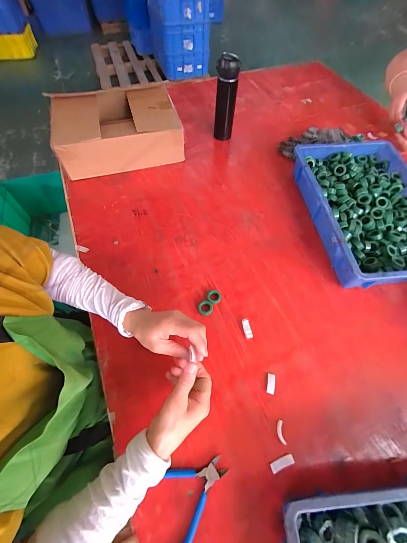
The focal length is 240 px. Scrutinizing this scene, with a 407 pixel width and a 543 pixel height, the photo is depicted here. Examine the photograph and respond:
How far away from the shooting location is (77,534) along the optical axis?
0.931ft

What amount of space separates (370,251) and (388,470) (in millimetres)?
420

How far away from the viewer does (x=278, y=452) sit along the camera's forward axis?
395 mm

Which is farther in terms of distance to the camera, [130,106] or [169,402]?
[130,106]

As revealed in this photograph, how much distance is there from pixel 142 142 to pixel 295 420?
730 mm

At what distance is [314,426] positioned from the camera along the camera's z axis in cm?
41.6

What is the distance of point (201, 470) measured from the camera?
377mm

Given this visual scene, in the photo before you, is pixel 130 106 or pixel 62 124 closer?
pixel 62 124

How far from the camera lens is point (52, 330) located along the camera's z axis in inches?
14.04

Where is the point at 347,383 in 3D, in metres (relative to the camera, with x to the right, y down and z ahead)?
(0.274, 0.213, 0.453)

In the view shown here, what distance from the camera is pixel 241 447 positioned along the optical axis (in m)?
0.400

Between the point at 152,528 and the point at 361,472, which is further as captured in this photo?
the point at 361,472

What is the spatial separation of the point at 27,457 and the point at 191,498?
24.5 cm

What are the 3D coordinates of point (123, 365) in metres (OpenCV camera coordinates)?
(-0.155, 0.181, 0.461)

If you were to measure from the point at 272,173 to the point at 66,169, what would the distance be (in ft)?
1.981

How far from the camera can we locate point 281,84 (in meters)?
0.973

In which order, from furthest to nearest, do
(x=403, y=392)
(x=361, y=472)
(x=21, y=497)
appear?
(x=403, y=392), (x=361, y=472), (x=21, y=497)

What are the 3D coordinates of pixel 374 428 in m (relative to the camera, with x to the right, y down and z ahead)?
(0.300, 0.275, 0.417)

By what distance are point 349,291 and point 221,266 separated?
300 mm

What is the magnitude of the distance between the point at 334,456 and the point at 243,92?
114.5cm

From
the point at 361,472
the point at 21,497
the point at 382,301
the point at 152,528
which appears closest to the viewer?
the point at 21,497

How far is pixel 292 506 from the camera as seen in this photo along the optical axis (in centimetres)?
30.9

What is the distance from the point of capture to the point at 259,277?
21.80 inches
